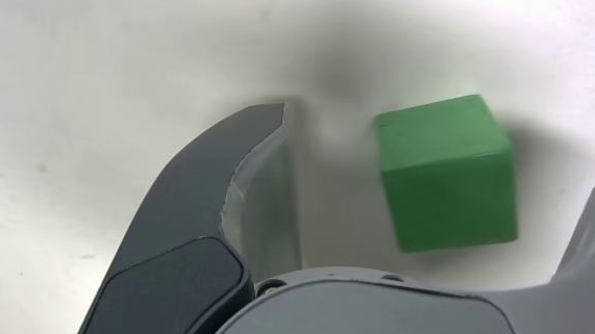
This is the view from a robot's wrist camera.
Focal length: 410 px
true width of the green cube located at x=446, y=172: 4 cm
